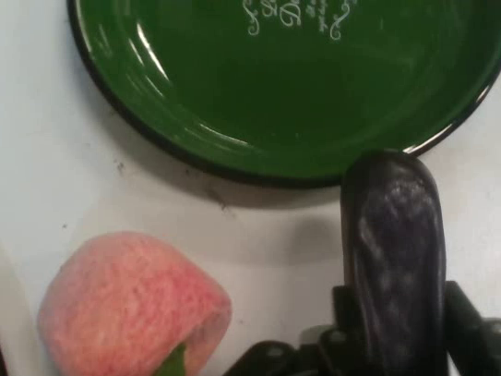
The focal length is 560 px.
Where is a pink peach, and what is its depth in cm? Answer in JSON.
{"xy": [130, 319], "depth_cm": 20.2}
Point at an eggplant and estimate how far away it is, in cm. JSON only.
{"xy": [394, 248], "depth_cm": 16.6}
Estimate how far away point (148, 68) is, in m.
0.273
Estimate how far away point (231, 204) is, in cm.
27.5
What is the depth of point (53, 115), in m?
0.283
